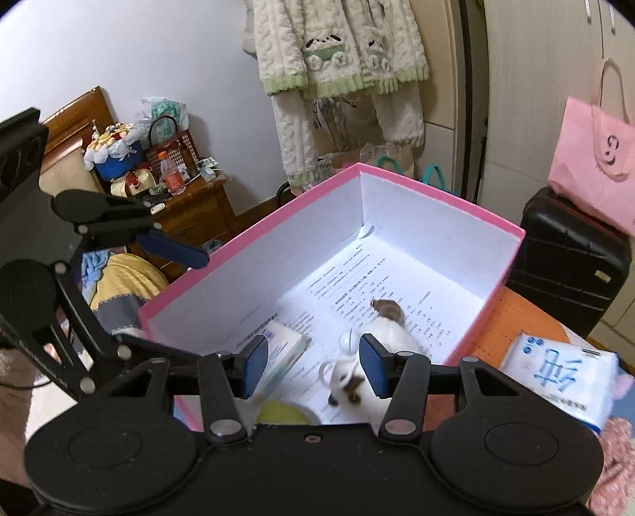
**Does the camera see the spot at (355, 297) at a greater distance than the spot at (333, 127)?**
no

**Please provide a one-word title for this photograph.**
Bedroom

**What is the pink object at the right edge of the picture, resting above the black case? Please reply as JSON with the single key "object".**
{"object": "bag"}

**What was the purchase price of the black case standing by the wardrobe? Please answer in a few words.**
The photo cannot tell.

